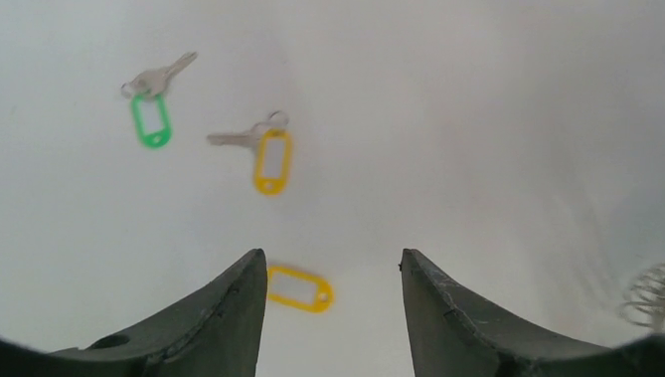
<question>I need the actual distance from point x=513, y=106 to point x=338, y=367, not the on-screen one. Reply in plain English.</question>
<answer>Point x=513, y=106 and point x=338, y=367 sit about 0.220 m from each other.</answer>
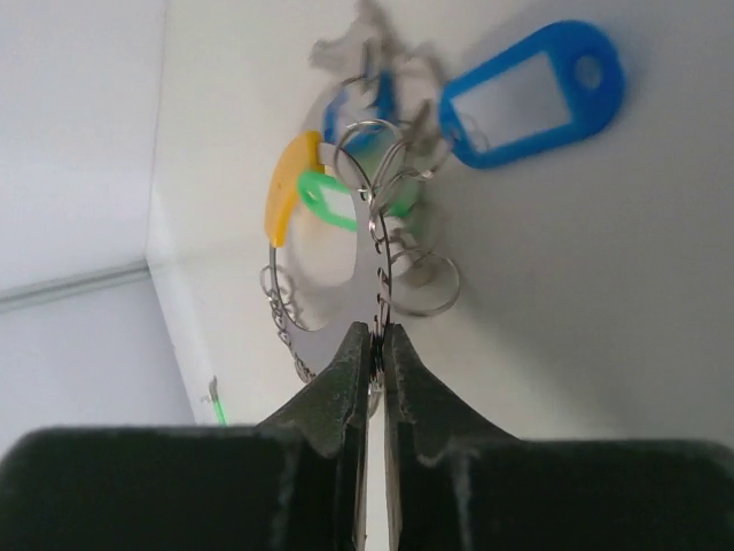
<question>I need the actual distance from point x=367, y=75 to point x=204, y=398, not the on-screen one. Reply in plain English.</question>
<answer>Point x=367, y=75 and point x=204, y=398 sit about 0.630 m from each other.</answer>
